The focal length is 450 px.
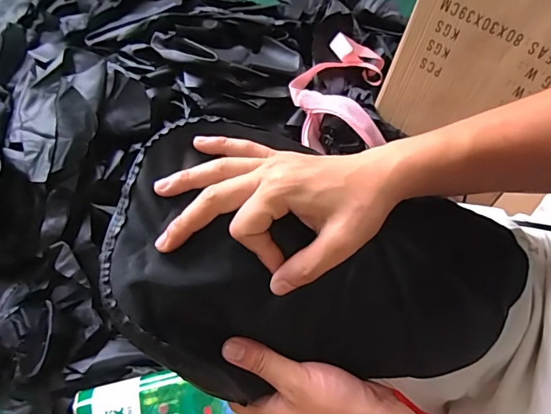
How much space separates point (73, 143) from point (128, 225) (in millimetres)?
507

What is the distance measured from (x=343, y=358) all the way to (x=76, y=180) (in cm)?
60.1

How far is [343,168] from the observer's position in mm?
320

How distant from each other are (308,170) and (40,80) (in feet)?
2.311

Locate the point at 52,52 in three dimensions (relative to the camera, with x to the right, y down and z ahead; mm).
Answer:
(-445, -309, 893)

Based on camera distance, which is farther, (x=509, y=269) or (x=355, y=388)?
(x=509, y=269)

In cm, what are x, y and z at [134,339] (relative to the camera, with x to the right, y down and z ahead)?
(-10.1, 9.5, 32.0)

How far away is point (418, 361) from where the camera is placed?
1.194 ft

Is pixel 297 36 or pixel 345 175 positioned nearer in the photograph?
pixel 345 175

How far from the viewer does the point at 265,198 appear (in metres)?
0.300

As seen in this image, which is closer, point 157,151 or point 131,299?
point 131,299

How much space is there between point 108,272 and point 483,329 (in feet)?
0.968

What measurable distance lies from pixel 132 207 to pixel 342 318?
18.4 cm

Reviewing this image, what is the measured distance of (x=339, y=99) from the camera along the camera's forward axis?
829 mm

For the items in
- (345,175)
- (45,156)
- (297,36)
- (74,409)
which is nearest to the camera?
(345,175)

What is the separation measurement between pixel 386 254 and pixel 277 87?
57.1 centimetres

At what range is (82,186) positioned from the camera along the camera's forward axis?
0.805 meters

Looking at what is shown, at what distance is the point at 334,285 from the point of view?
345 mm

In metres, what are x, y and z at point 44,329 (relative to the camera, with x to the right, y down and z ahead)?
(-0.394, 0.209, 0.762)

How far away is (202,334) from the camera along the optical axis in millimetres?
335

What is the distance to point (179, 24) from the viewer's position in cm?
81.6

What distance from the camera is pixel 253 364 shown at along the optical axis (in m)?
0.344

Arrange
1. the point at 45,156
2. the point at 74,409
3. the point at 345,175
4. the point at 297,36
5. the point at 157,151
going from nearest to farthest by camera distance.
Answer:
the point at 345,175 → the point at 157,151 → the point at 74,409 → the point at 45,156 → the point at 297,36
